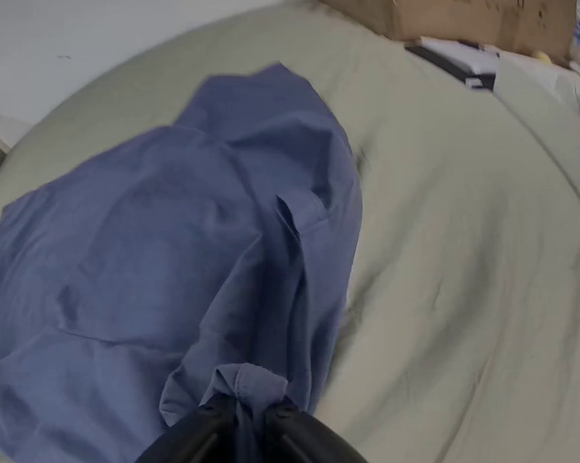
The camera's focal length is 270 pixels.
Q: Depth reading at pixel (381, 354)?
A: Approximately 14.3 cm.
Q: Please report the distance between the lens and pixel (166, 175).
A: Somewhere near 25.7 cm.
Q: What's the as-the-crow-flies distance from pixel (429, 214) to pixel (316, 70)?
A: About 26.7 cm.
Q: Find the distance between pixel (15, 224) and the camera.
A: Approximately 30.5 cm.
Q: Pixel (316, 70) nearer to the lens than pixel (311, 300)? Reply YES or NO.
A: NO
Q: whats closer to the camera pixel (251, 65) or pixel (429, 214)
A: The closer one is pixel (429, 214).
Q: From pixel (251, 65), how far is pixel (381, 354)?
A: Around 44.0 cm, point to point.
